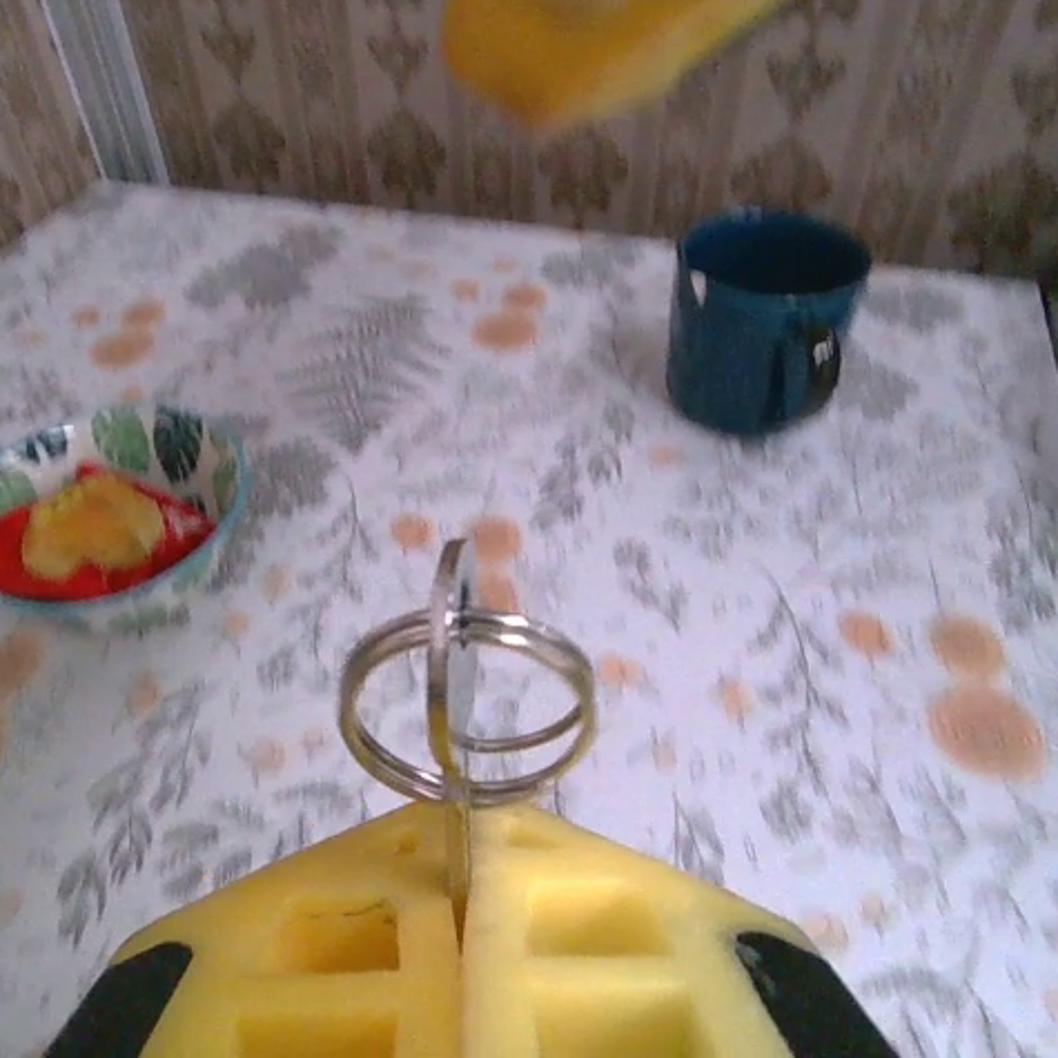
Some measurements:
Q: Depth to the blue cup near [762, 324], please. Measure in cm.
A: Its depth is about 38.9 cm.
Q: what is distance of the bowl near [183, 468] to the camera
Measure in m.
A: Its depth is about 0.406 m.
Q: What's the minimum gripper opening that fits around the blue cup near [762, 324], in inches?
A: I'd estimate 3.2 in.
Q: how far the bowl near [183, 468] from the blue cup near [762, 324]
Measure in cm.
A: Straight line: 27.4 cm.
